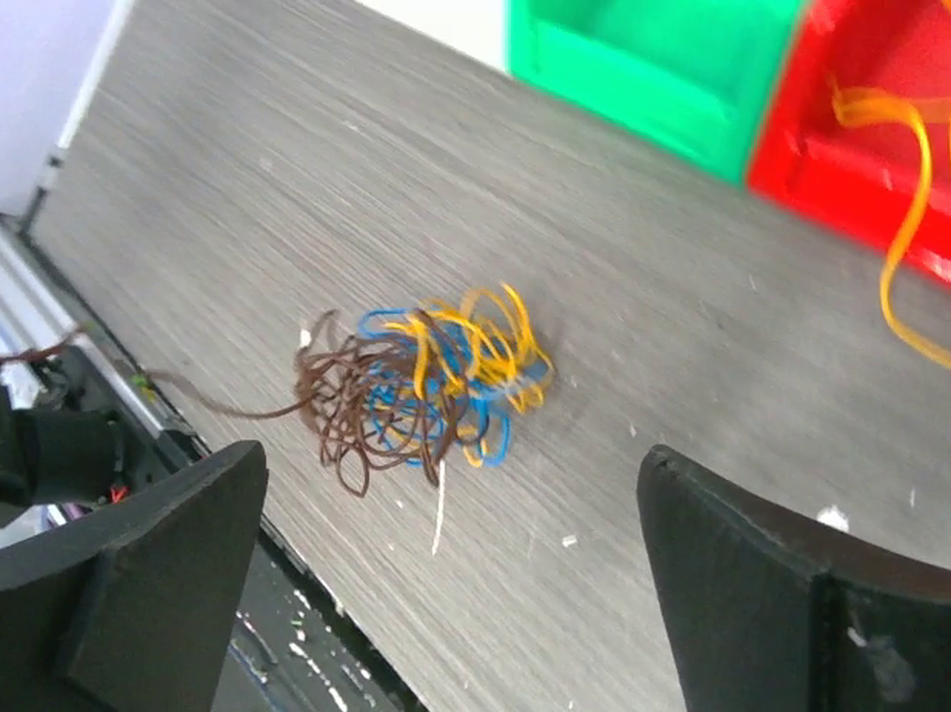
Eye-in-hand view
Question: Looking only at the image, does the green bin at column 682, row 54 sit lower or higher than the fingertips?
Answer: higher

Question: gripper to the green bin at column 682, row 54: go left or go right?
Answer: right

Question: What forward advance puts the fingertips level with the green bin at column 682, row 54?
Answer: about 213 mm

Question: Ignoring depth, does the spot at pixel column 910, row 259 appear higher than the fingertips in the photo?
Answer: yes

